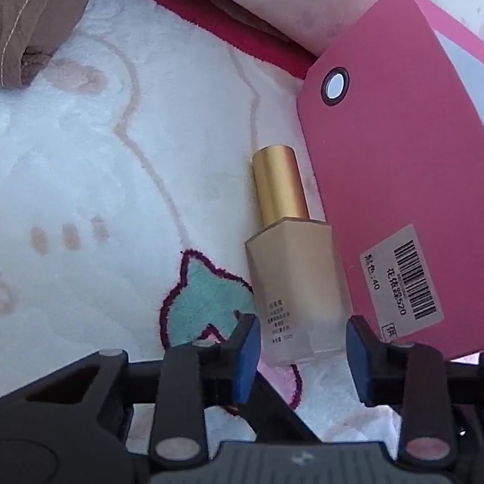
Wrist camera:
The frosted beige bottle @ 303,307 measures 4.1 centimeters across.
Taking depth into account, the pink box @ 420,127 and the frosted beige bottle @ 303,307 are 10.3 centimeters apart.
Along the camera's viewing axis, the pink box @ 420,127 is 20.0 centimeters out.
